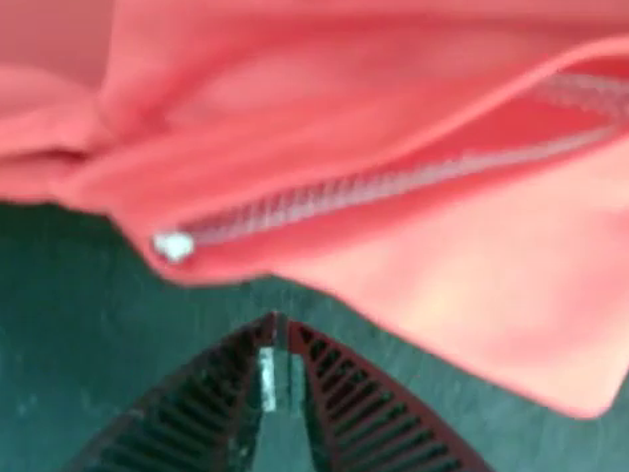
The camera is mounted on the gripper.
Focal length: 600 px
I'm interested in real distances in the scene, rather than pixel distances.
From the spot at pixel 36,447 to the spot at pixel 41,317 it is six centimetres.
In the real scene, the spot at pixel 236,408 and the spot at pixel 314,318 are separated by seven centimetres, point to point.
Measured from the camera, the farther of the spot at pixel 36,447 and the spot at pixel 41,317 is the spot at pixel 36,447.
